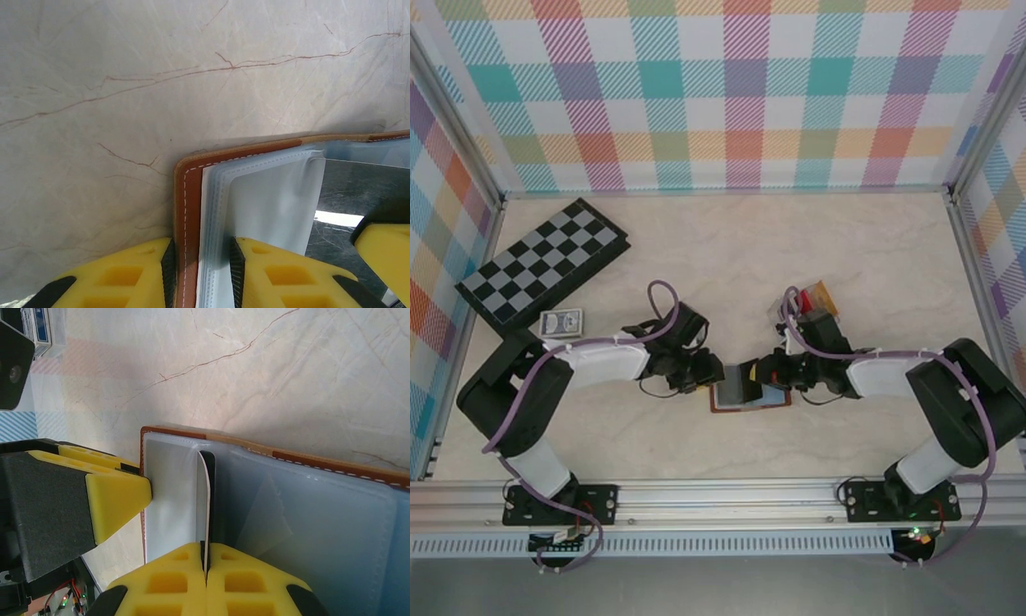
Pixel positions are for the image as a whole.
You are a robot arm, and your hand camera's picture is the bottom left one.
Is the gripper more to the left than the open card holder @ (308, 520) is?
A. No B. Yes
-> B
